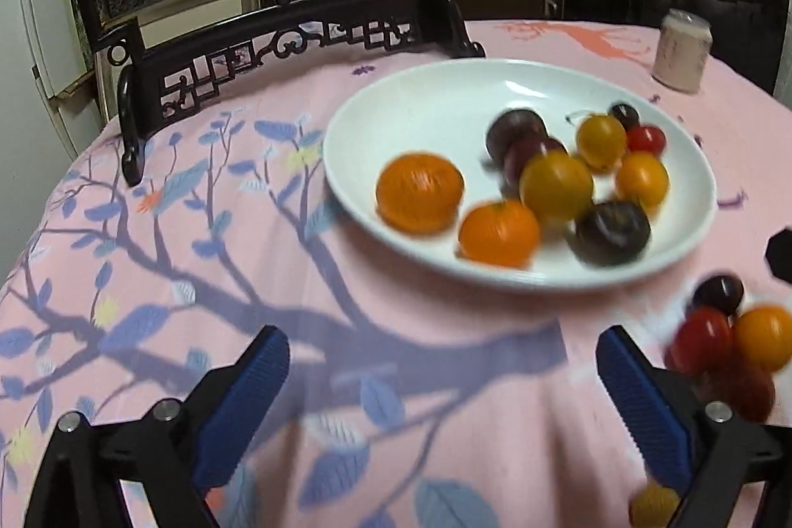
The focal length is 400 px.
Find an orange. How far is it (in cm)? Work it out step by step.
Location: (421, 188)
Endpoints: (377, 181), (458, 204)
Size in the image = √((458 − 377)² + (204 − 181)²) = 84 px
True size ≈ 4.2 cm
Depth = focal length × true size / size in the image = 400 × 4.2 / 84 = 20.0 cm
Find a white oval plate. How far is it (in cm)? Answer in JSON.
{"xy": [442, 106], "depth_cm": 31.6}
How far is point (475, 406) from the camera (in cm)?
14.8
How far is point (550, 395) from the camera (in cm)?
15.0
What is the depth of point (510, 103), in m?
0.33
